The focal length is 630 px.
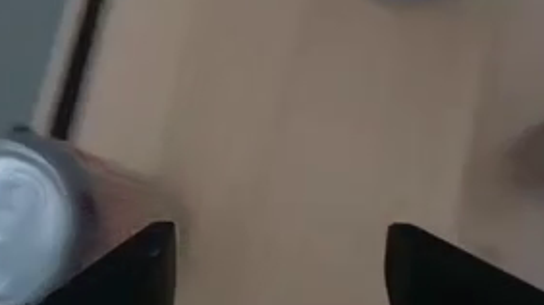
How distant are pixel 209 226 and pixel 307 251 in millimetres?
49

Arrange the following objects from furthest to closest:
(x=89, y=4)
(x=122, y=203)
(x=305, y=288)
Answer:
1. (x=89, y=4)
2. (x=305, y=288)
3. (x=122, y=203)

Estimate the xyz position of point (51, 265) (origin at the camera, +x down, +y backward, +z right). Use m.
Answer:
(0.035, -0.190, -0.069)

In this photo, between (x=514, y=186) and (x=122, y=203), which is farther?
(x=514, y=186)

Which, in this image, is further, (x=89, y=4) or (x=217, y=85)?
(x=89, y=4)

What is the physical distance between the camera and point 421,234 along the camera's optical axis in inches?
4.07

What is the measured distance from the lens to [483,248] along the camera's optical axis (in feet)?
1.405

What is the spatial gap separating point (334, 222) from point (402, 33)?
0.098 m

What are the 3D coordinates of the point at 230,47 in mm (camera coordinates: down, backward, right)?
(-54, -319, -22)

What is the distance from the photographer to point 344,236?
0.297 m

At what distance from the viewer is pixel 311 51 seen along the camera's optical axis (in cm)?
31.3

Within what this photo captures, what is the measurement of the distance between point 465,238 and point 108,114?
254mm

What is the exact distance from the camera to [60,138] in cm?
46.9

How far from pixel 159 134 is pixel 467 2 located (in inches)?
6.49

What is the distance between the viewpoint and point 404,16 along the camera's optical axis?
0.310 meters

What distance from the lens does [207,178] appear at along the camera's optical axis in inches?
12.21

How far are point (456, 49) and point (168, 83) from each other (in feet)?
0.469

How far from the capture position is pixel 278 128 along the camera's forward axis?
0.309 m

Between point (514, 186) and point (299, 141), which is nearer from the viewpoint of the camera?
point (299, 141)

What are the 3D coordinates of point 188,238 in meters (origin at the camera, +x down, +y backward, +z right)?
(0.042, -0.307, -0.042)

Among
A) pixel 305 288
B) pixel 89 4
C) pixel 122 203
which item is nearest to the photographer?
pixel 122 203

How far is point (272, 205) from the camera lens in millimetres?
304

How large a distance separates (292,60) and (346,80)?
29 mm
